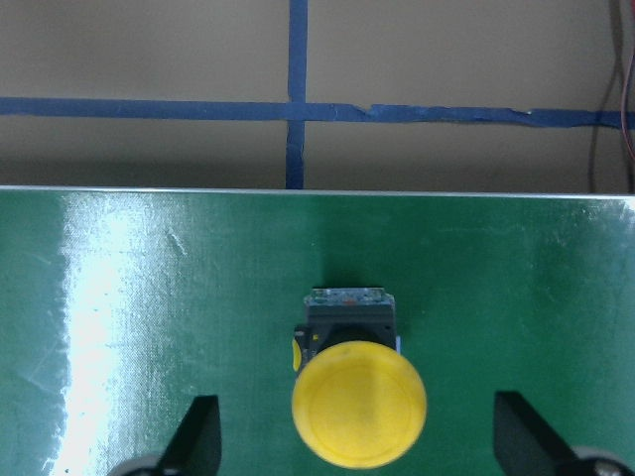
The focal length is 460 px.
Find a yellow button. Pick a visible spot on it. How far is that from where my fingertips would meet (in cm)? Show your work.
Where the fingertips would meet: pixel (353, 404), depth: about 16.0 cm
Yellow button: pixel (360, 406), depth: about 14.6 cm
Forward = object depth - fingertip depth = 14.6 - 16.0 = -1.4 cm
Right of the fingertips: about 0.1 cm
Down from the fingertips: about -0.4 cm
Total distance = sqrt(forward^2 + right^2 + down^2) = sqrt((-1.4)^2 + 0.1^2 + (-0.4)^2) = 1.5 cm
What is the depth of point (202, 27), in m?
0.256
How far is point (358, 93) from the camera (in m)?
0.260
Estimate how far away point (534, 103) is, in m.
0.260
